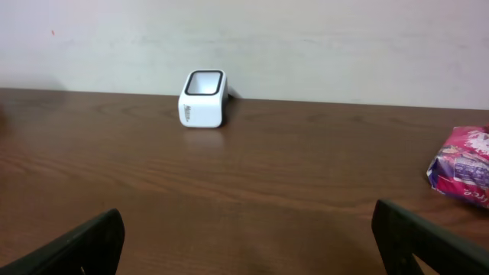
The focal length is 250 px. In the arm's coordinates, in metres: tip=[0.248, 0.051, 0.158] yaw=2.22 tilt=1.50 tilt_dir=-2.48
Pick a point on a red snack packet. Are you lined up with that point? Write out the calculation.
Red snack packet: at (457, 173)
Spot straight below the gripper: below the image
Error right in the image ≈ 0.257 m
Error up in the image ≈ 0.180 m
Image right, in the arm's axes = (cos(yaw), sin(yaw)) = (cos(2.22), sin(2.22)) = (-0.605, 0.797)
Image up, in the arm's axes = (-sin(yaw), cos(yaw)) = (-0.797, -0.605)
Move = error right × image right + error up × image up = 0.257 × (-0.605, 0.797) + 0.180 × (-0.797, -0.605) = (-0.299, 0.096) m
Target = tip + move = (0.248, 0.051) + (-0.299, 0.096) = (-0.051, 0.147) m
Distance to move = √((-0.299)² + 0.096²) = 0.314 m
Lined up (within 0.02 m)? 0.314 ≥ 0.02, so no
